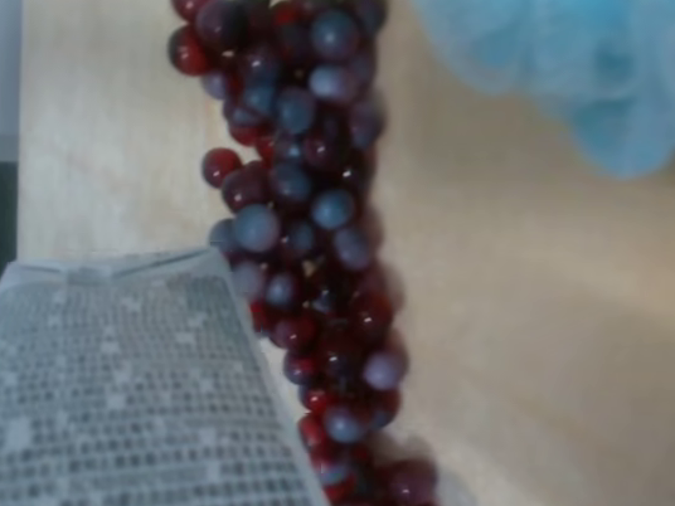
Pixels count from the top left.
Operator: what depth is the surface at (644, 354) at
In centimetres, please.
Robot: 25.3 centimetres
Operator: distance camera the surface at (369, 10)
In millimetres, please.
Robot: 394 millimetres
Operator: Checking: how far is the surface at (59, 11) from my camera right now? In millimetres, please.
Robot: 803 millimetres
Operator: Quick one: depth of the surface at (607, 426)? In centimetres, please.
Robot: 26.7 centimetres
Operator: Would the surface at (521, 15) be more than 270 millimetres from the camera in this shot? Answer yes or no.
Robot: no
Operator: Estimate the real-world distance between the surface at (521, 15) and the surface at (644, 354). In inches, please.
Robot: 5.5 inches
